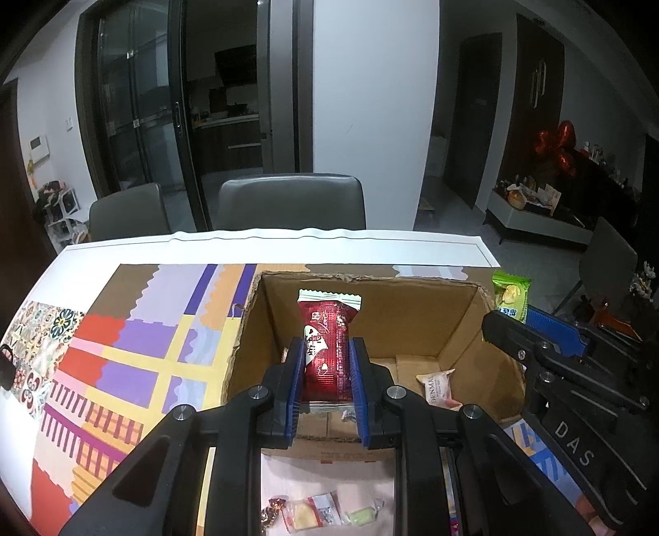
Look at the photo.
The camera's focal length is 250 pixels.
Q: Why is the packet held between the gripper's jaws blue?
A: The packet held between the jaws is red, not blue.
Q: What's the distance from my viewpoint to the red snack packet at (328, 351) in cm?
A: Depth: 11.1cm.
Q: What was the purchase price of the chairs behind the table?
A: The photo does not show their price.
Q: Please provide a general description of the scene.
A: A black gripper holds a small packet above an open cardboard box on a table partly covered with colourful patterned material. Other small wrapped items are in and around the box. Dark chairs stand behind the table, with a glass-panelled doorway and a further room area in the background.
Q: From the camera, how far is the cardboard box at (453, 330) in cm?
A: 28.2cm.
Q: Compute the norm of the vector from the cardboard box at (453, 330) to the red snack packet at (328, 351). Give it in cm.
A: Roughly 23.4cm.
